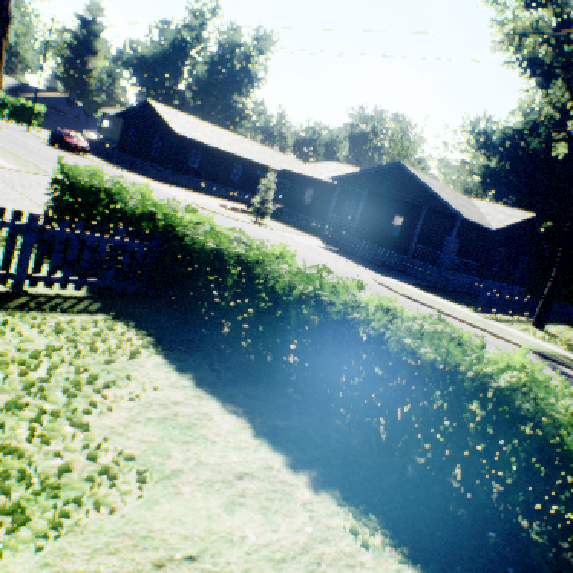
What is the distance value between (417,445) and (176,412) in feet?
9.36

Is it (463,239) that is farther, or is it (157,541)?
(463,239)

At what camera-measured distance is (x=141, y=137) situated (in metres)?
50.3

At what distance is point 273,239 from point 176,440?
71.4 feet

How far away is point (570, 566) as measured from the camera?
14.6 feet

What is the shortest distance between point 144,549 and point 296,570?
3.89 ft

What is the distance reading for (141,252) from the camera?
380 inches

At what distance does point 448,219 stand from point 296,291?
2967cm

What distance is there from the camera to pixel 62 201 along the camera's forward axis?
1342 centimetres

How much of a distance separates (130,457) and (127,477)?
0.84ft

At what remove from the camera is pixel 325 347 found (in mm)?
6730

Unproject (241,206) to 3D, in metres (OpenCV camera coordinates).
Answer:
(-3.96, -7.51, 46.25)

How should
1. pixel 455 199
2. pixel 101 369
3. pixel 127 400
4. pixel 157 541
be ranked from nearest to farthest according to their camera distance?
pixel 157 541
pixel 127 400
pixel 101 369
pixel 455 199

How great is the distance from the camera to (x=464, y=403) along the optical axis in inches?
210

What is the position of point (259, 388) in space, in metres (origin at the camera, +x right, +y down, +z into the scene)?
(-0.36, 1.48, 7.32)

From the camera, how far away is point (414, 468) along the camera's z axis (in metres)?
5.72

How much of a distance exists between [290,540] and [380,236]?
35.2 metres

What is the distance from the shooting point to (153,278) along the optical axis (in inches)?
388

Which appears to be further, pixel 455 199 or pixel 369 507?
pixel 455 199

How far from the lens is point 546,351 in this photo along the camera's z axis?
17350 millimetres

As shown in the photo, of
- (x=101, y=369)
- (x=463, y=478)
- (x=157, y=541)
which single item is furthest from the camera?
(x=101, y=369)

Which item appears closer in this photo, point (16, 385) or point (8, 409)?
point (8, 409)

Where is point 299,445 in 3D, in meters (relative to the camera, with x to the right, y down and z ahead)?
(0.18, 1.91, 6.01)
